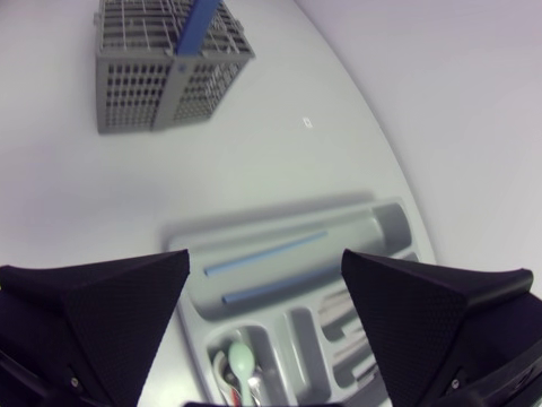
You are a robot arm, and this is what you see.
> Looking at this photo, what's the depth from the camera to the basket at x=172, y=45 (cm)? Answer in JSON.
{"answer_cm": 16.7}
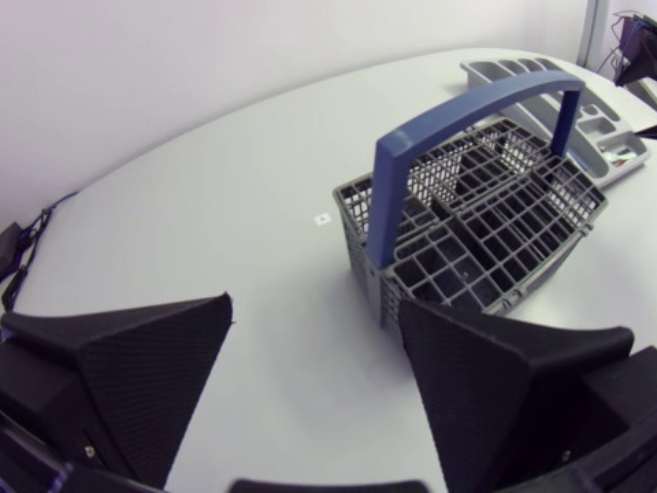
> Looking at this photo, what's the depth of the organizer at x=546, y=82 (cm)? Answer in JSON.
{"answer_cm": 14.0}
